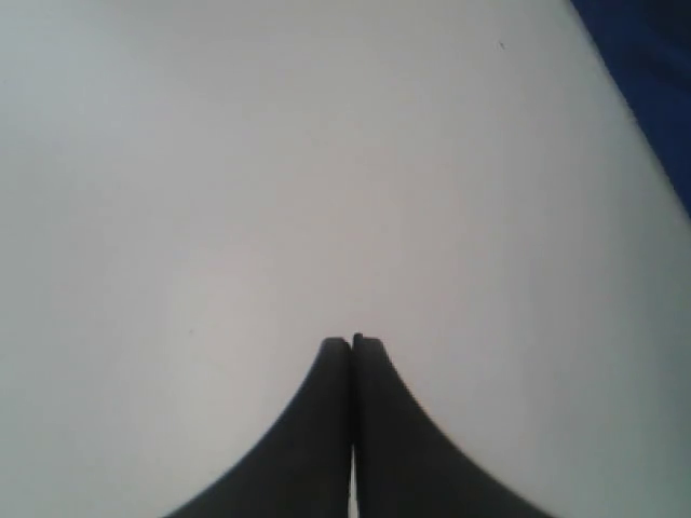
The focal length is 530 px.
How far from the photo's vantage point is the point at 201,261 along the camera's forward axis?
351 mm

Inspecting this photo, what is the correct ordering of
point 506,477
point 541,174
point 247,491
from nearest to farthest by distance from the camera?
1. point 247,491
2. point 506,477
3. point 541,174

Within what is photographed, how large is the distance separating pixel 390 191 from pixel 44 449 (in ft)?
0.874

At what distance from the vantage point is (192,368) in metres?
0.332

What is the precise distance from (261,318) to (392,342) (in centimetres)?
8.4

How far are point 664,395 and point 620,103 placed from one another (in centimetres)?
18.4

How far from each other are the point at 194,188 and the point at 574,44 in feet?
0.910

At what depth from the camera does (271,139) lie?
0.370 metres

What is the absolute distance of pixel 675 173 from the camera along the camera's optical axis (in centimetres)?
33.2

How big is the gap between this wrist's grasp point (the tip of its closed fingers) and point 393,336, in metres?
0.211

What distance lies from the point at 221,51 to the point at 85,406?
258 mm

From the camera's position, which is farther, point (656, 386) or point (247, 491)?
point (656, 386)

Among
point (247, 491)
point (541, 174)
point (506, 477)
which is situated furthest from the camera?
point (541, 174)

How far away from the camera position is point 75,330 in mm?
345

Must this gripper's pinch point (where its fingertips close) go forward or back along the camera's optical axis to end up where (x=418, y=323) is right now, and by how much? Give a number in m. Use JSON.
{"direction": "forward", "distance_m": 0.207}

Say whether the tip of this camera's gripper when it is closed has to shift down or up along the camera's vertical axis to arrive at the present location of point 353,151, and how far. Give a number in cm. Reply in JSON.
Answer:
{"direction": "up", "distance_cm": 8.9}

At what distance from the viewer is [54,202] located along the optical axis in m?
0.372

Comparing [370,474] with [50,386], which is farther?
[50,386]

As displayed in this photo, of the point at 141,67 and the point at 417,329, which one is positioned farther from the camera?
the point at 141,67

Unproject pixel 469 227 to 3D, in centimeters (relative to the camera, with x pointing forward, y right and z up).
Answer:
(34.0, 8.0, 0.5)

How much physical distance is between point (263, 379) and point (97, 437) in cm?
10.6

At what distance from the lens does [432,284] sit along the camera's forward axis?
332 mm

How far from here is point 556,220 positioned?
33.7 centimetres

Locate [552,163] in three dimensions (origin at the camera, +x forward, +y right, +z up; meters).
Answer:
(0.347, 0.135, 0.046)

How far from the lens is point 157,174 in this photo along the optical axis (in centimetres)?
37.1

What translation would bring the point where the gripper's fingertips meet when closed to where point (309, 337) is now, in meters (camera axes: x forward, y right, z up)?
(0.211, -0.023, -0.032)

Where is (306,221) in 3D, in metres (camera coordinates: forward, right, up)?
(0.351, -0.025, 0.009)
